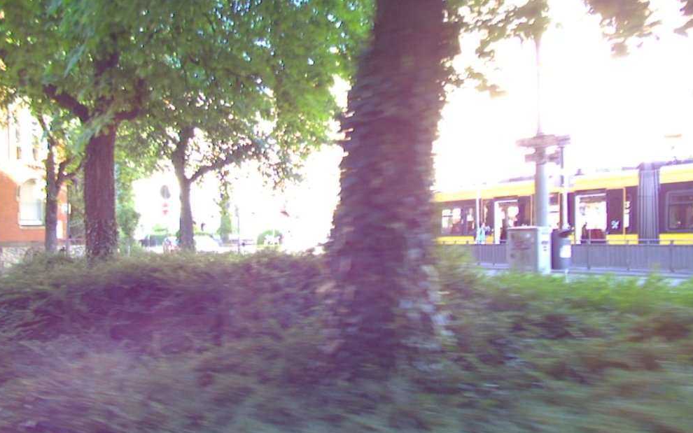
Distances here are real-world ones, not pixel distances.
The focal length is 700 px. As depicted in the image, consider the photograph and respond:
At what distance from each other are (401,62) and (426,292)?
1401 millimetres

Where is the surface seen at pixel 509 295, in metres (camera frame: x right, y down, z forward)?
(1.51, 0.72, 6.60)

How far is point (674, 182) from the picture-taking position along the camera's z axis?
22.9m

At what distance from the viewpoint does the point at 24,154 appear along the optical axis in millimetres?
35561

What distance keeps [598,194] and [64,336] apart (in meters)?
22.7

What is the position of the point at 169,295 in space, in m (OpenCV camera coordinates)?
(-1.95, 0.85, 7.52)

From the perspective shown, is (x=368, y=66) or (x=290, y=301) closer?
(x=368, y=66)

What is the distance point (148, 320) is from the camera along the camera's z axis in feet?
24.5

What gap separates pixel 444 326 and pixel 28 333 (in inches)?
158

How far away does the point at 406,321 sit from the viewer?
4326 mm

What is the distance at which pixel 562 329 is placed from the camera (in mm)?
5963

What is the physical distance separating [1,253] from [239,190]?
16951 mm

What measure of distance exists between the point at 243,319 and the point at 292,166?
699 inches

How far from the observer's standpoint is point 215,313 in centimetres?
598

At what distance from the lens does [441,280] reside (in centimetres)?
444

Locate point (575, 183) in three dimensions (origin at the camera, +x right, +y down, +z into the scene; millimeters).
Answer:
(5043, -702, 15951)

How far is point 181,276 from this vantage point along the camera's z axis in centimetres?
663

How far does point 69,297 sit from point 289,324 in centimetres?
221

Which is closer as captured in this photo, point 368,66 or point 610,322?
point 368,66

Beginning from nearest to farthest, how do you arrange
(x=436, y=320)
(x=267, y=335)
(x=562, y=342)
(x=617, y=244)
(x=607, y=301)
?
(x=436, y=320)
(x=562, y=342)
(x=267, y=335)
(x=607, y=301)
(x=617, y=244)

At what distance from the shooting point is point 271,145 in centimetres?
2266

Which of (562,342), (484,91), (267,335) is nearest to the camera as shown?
(484,91)

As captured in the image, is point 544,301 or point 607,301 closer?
point 544,301
